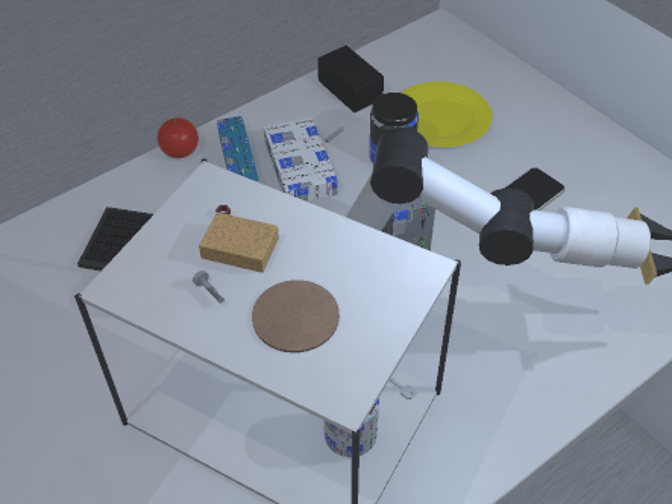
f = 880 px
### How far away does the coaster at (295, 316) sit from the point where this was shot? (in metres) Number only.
1.01

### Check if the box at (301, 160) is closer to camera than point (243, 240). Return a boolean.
false

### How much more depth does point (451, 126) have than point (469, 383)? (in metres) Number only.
0.36

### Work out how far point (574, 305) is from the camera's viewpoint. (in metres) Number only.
1.39

